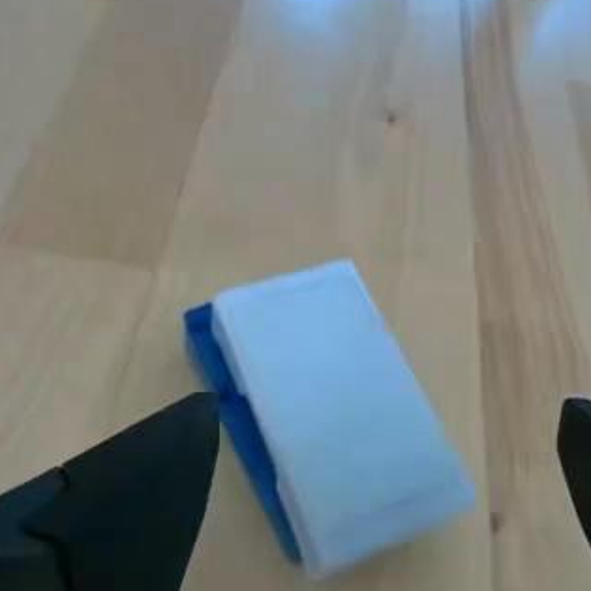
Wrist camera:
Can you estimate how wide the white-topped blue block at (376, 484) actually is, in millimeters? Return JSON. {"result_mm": 34}
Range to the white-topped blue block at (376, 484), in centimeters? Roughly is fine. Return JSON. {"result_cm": 12}
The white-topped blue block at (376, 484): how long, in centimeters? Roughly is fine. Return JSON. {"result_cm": 6}
